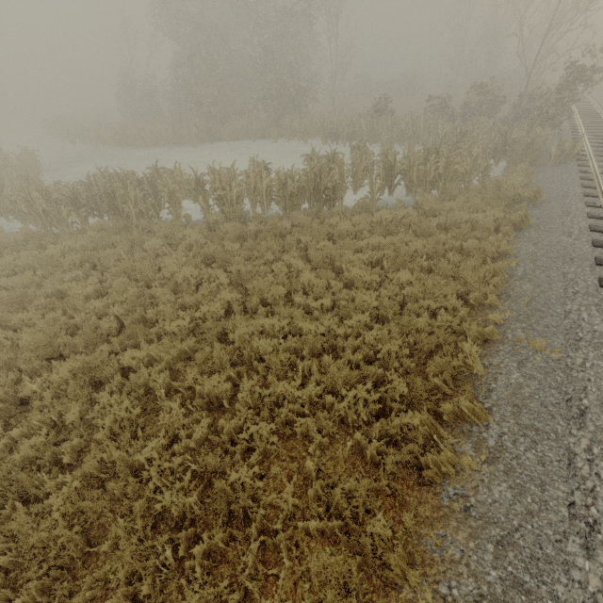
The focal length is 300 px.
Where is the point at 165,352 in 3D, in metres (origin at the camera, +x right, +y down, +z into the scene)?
(-2.88, 1.09, 6.37)

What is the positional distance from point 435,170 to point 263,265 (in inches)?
390

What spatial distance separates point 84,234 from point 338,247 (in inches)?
375

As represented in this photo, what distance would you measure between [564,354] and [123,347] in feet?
28.7

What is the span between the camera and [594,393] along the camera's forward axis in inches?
180

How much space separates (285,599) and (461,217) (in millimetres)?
10669

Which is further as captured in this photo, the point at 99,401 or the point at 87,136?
the point at 87,136

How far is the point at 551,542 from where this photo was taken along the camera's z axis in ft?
10.9

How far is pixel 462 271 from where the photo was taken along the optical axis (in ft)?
23.9

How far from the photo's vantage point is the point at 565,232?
28.8 ft

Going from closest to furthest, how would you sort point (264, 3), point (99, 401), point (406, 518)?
point (406, 518)
point (99, 401)
point (264, 3)

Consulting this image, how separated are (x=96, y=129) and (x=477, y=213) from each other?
3382 centimetres

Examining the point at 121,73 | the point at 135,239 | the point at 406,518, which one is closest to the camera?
the point at 406,518

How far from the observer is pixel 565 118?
59.5 ft

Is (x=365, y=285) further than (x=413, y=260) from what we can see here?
No

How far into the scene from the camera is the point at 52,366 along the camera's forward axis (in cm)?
656

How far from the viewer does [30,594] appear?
342cm

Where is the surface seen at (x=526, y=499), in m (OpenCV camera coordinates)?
(2.71, 2.39, 3.64)

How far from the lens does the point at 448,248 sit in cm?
916

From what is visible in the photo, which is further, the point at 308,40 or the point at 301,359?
the point at 308,40

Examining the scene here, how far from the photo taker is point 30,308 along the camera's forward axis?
7688 millimetres
